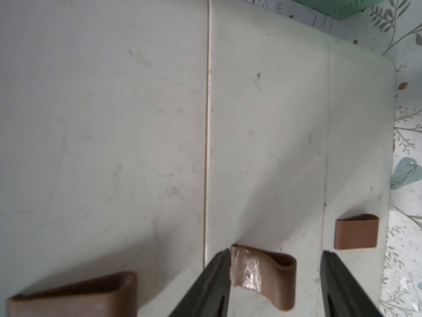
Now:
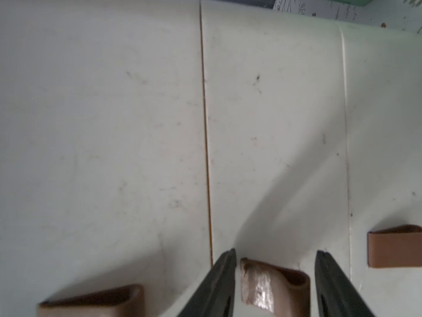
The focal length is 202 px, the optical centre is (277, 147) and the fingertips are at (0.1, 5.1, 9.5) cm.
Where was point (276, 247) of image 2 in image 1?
[263, 233]
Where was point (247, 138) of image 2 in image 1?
[245, 132]
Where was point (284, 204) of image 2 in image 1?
[273, 195]
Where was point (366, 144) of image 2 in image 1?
[341, 145]
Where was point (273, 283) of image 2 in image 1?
[261, 266]
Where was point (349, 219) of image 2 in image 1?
[323, 209]
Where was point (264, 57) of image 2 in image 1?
[265, 59]
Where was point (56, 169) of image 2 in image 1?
[41, 149]
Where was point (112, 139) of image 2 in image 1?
[109, 121]
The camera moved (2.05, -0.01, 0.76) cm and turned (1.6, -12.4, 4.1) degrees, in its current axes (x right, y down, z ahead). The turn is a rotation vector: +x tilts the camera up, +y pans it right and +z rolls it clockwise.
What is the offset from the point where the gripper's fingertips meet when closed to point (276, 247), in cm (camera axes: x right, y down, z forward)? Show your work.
Match in image 1: (263, 233)
Lens distortion: small
With the camera's turn undone = (263, 233) rotated by (-1.6, 12.4, -4.1) degrees = (314, 240)
Parallax in x = 314 - 276 = 38 px
Pixels from centre = 314 - 277 = 37 px
Depth = (focal length * move right - pixels from centre * move ahead) / parallax = (202 * 2.05 - 37 * 0.76) / 38 = (414.1 - 28.12) / 38 = 385.98 / 38 = 10.2 cm
Right of the camera ~ -0.1 cm
Down from the camera ~ 4.7 cm
From the fingertips = (right, down, depth) - fingertips = (-0.1, 4.7, 10.2) - (0.1, 5.1, 9.5) = (-0.2, -0.4, 0.7) cm
Between the fingers? maybe
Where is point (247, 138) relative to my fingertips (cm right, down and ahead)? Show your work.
Match in image 1: (245, 132)
Lens distortion: small
With the camera's turn undone = (245, 132) rotated by (-1.6, 12.4, -4.1) degrees = (288, 139)
Parallax in x = 288 - 247 = 41 px
Pixels from centre = 288 - 277 = 11 px
Depth = (focal length * move right - pixels from centre * move ahead) / parallax = (202 * 2.05 - 11 * 0.76) / 41 = (414.1 - 8.36) / 41 = 405.74 / 41 = 9.9 cm
Right of the camera = (x - centre x) * depth / focal length = (247 - 277) * 9.9 / 202 = -1.5 cm
Down from the camera = (y - centre y) * depth / focal length = (138 - 147) * 9.9 / 202 = -0.4 cm
From the fingertips = (right, down, depth) - fingertips = (-1.5, -0.4, 9.9) - (0.1, 5.1, 9.5) = (-1.6, -5.5, 0.4) cm
Between the fingers? no
